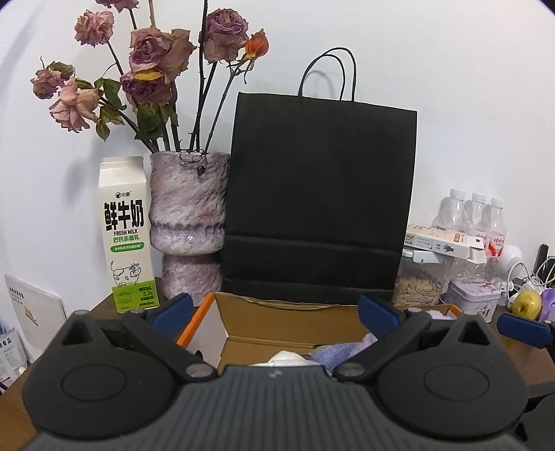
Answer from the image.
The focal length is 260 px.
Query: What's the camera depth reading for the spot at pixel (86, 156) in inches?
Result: about 18.0 in
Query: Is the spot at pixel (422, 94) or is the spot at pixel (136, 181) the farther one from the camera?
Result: the spot at pixel (422, 94)
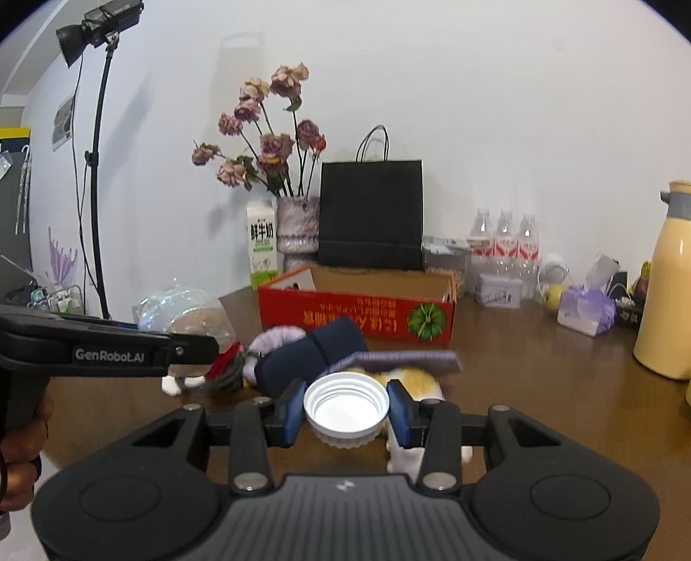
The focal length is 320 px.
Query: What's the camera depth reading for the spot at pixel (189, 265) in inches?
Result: about 42.7 in
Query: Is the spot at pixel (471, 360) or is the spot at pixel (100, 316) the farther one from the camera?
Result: the spot at pixel (100, 316)
